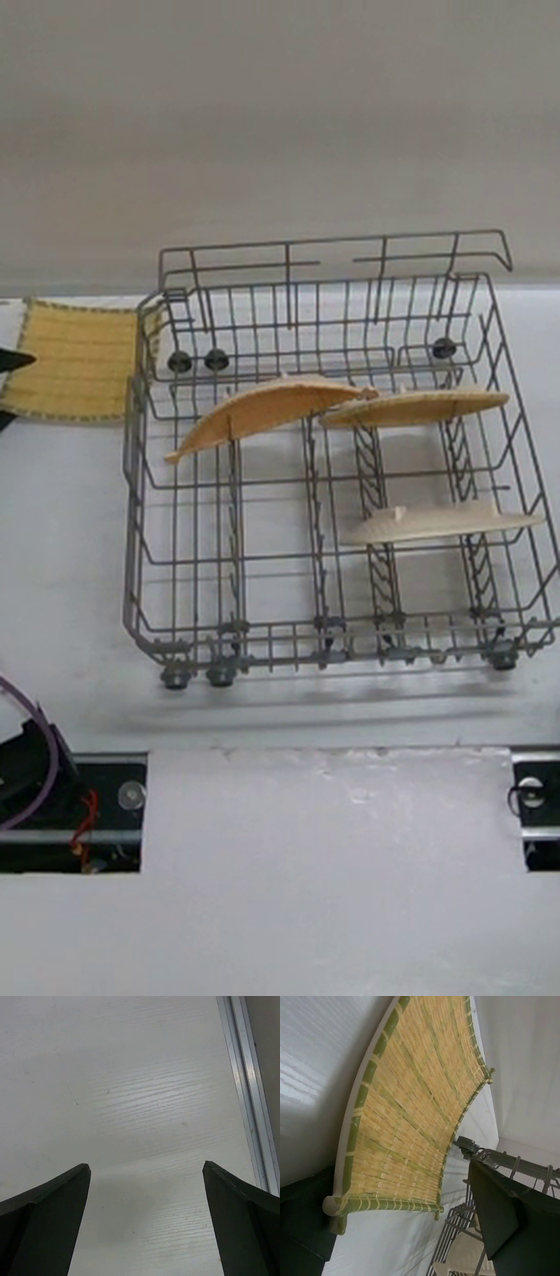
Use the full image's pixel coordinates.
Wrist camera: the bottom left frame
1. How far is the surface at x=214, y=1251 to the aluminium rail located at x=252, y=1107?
0.172 meters.
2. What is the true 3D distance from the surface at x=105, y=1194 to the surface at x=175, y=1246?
0.096 meters.
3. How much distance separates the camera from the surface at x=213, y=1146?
0.250 meters.
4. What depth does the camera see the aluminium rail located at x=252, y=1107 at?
0.266 meters.
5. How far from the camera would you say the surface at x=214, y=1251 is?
0.249 meters.
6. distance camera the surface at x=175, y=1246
0.253 meters.
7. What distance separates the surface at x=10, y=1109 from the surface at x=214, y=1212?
0.246 meters.
